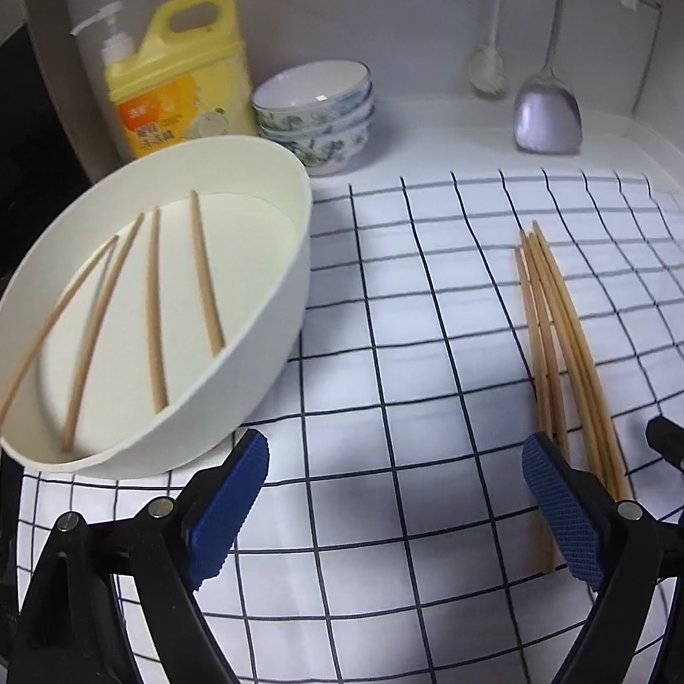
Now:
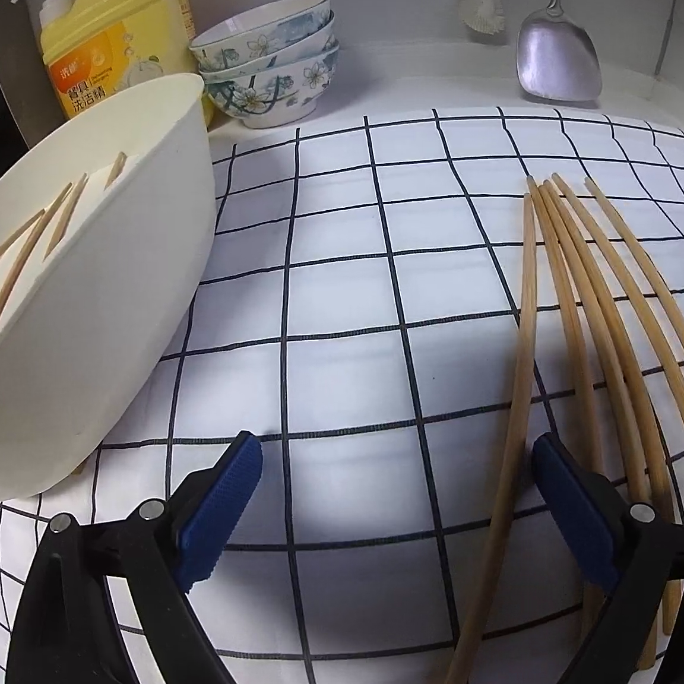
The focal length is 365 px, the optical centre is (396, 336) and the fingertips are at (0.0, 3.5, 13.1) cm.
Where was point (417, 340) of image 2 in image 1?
[454, 347]
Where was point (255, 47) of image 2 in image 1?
[316, 117]
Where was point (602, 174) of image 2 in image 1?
[576, 223]
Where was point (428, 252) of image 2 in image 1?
[456, 291]
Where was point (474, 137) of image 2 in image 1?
[482, 197]
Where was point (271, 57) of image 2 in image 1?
[328, 125]
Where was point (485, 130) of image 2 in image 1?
[490, 191]
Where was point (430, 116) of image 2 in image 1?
[450, 179]
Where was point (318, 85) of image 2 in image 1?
[360, 145]
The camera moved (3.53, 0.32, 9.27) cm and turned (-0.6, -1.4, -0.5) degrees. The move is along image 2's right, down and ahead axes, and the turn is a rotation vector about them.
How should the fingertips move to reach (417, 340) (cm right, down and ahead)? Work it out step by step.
Same point in image 1: (454, 347)
Lens distortion: small
Corrected for the turn = (454, 347) rotated by (0.6, 1.4, 0.5) degrees = (463, 344)
Parallax in x = 463 − 417 = 46 px
Pixels from centre = 463 − 396 = 67 px
Depth = (focal length × move right − pixels from centre × move ahead) ÷ parallax = (365 × 3.53 − 67 × 9.27) ÷ 46 = (1288.45 − 621.09) ÷ 46 = 667.36 ÷ 46 = 14.5 cm
Right of the camera = (x − centre x) × depth ÷ focal length = (417 − 396) × 14.5 ÷ 365 = 0.8 cm
Down from the camera = (y − centre y) × depth ÷ focal length = (340 − 336) × 14.5 ÷ 365 = 0.2 cm
Offset = (right, down, depth) − fingertips = (0.8, 0.2, 14.5) − (0.0, 3.5, 13.1) = (0.8, -3.3, 1.4) cm
If I closed now, would that point be between the fingertips? no
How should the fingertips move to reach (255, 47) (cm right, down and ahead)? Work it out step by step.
Same point in image 1: (316, 117)
Lens distortion: too large to triangulate
Depth ≈ 17.5 cm
Right of the camera ≈ -9.6 cm
Down from the camera ≈ -19.6 cm
Offset = (right, down, depth) − fingertips = (-9.6, -19.6, 17.5) − (0.0, 3.5, 13.1) = (-9.6, -23.1, 4.4) cm
If I closed now, would that point be between the fingertips? no
